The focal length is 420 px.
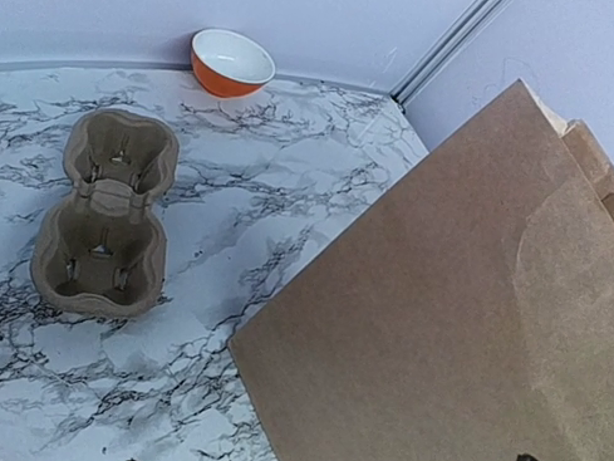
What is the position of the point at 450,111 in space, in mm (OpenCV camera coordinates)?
(285, -244, 800)

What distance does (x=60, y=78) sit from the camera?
0.43 metres

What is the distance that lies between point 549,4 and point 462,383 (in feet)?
2.41

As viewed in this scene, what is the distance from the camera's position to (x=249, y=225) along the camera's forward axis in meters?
0.45

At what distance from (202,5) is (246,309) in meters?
0.40

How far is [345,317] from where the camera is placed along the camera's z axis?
0.24 meters

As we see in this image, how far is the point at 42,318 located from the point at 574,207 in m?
0.36

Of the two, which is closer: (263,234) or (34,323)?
(34,323)

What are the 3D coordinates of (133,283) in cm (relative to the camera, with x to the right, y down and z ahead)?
(-14.1, 4.1, 32.3)

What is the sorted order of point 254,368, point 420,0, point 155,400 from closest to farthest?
point 155,400
point 254,368
point 420,0

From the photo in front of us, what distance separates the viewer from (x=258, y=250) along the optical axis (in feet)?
1.45

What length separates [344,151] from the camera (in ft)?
2.04

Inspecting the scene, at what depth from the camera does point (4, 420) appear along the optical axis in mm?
232

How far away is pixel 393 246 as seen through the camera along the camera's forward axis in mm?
212

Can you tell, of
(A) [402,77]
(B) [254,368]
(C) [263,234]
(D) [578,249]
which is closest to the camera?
(D) [578,249]

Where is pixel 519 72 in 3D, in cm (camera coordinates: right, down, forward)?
(38.4, -29.8, 67.8)

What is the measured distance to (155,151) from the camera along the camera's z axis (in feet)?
1.31

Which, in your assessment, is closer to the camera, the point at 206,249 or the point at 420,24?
the point at 206,249

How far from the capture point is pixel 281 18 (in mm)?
579

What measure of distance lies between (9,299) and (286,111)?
1.472ft

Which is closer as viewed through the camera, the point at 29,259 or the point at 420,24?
the point at 29,259

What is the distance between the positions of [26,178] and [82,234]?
0.10m

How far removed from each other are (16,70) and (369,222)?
0.46 m
